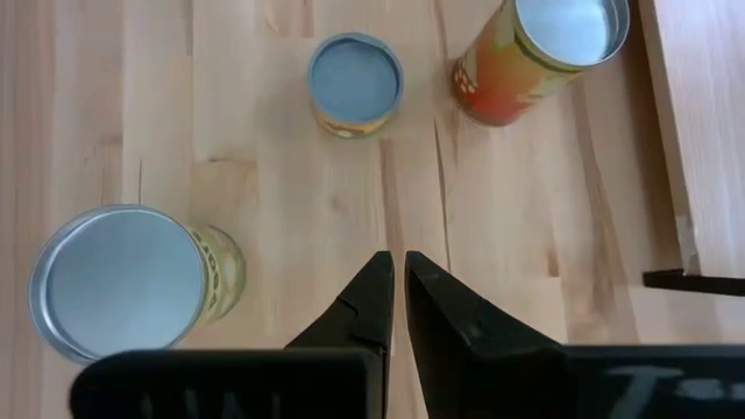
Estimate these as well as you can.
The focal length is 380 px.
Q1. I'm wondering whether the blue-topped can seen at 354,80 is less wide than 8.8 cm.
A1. Yes.

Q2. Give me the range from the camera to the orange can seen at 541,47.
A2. Roughly 19.9 cm.

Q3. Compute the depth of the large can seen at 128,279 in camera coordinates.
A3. Roughly 16.1 cm.

